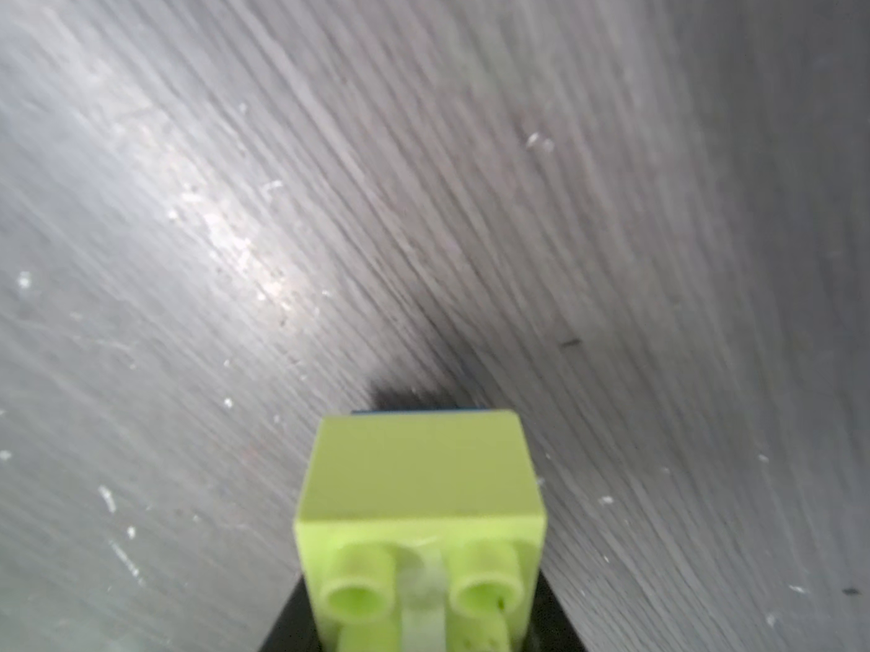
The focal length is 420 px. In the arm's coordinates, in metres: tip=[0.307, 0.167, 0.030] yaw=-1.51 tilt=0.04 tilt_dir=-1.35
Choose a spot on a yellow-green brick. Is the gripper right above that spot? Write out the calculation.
Yellow-green brick: pixel (421, 518)
Spot straight below the gripper: (434, 475)
Offset right in the picture ~ -0.003 m
Offset up in the picture ~ 0.037 m (as if seen from straight overhead; perspective puts the point's pixel below the landing spot)
Picture right, in the arm's axes = (cos(yaw), sin(yaw)) = (cos(-1.51), sin(-1.51)) = (0.061, -0.998)
Picture up, in the arm's axes = (-sin(yaw), cos(yaw)) = (0.998, 0.061)
Move = offset right * picture right + offset up * picture up = -0.003 * (0.061, -0.998) + 0.037 * (0.998, 0.061) = (0.037, 0.005) m
Target = tip + move = (0.307, 0.167) + (0.037, 0.005) = (0.344, 0.172) m
Distance to move = sqrt(0.037**2 + 0.005**2) = 0.037 m
Lined up (within 0.02 m)? 0.037 >= 0.02, so no
